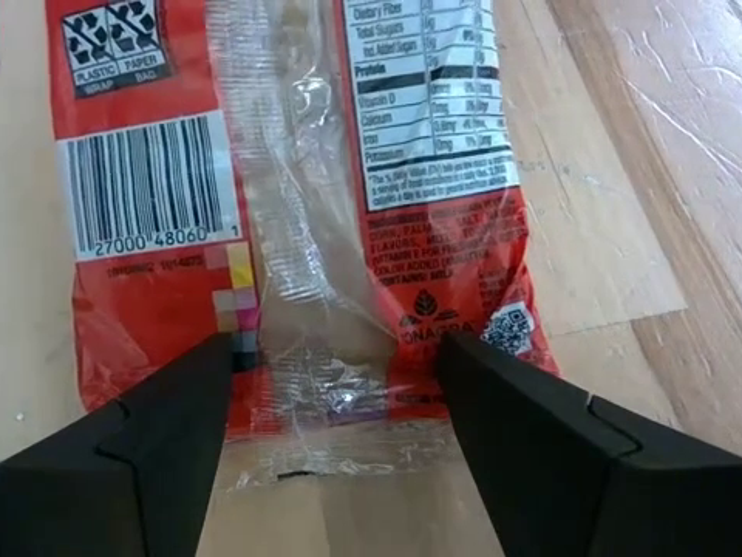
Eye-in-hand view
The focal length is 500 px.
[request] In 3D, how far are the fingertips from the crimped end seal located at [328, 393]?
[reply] approx. 0.020 m
